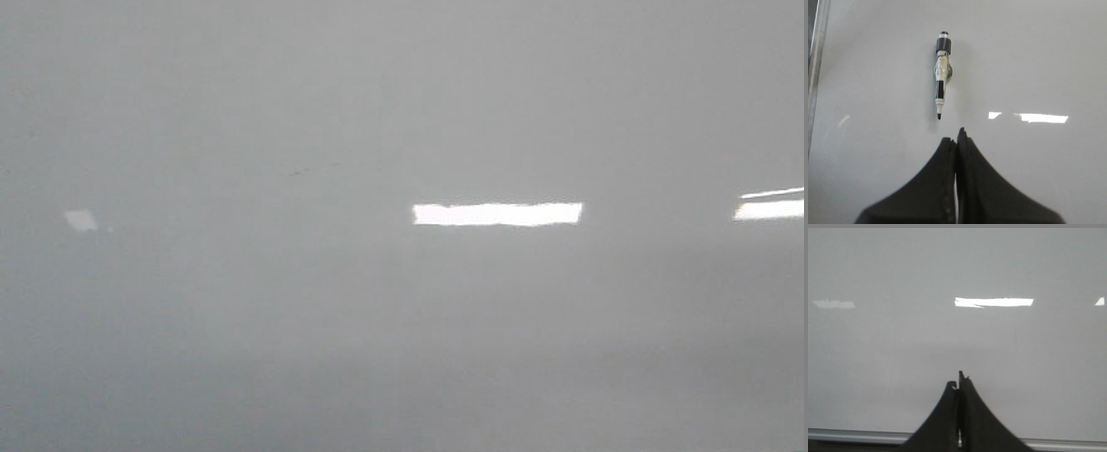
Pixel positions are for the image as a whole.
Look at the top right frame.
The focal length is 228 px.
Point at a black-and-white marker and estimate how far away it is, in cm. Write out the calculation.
Position in the image: (941, 75)
Opposite edges: (943, 31), (943, 105)
Span in pixels = 105 - 31 = 74 px
Actual span: about 12.0 cm
Depth = focal length * actual span / span in pixels = 228 * 12.0 / 74 = 37.0 cm
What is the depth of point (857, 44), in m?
0.40
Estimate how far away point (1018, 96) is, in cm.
36.9
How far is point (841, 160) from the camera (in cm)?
36.7
